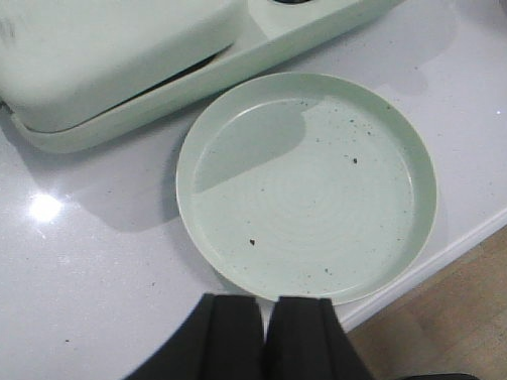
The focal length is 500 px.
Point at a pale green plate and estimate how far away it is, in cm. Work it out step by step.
Pixel: (308, 188)
Edges: (176, 181), (436, 193)
Span in the image = √((436 - 176)² + (193 - 181)²) = 260 px
Actual span ≈ 18.7 cm
Depth = focal length × actual span / span in the image = 500 × 18.7 / 260 = 36.0 cm
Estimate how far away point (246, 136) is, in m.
0.383
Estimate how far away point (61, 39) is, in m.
0.291
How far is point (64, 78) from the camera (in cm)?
28.6
